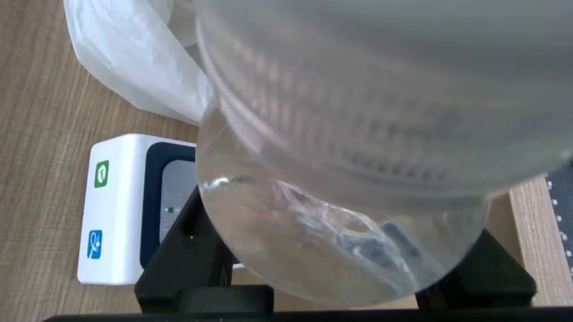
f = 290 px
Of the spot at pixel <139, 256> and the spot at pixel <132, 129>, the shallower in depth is the spot at pixel <139, 256>.
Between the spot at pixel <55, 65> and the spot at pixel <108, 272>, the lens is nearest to the spot at pixel <108, 272>.
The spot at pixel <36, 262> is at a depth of 18 centimeters.
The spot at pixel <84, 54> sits 19 centimeters from the camera.
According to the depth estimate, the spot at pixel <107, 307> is 21 centimeters from the camera.
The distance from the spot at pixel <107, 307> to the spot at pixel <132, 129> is 14 centimeters.
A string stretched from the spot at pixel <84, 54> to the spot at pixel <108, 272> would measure 14 centimeters.
